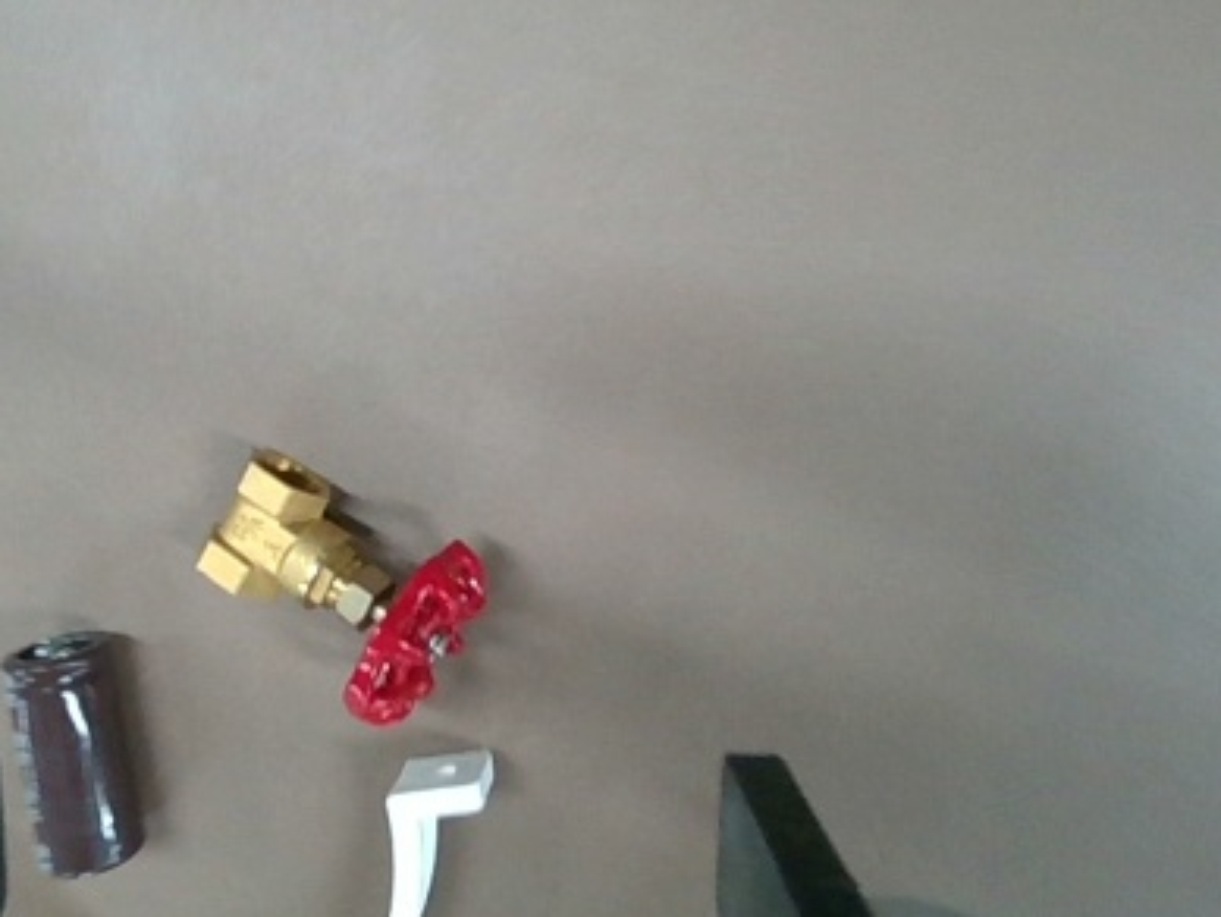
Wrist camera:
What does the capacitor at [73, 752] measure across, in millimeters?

Around 33 mm across.

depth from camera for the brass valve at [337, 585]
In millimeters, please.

320 mm or so.

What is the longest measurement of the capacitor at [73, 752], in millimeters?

It's 65 mm long.

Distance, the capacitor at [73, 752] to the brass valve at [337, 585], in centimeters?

About 8.8 cm apart.

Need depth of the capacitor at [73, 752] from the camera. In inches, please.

Around 13.1 in.

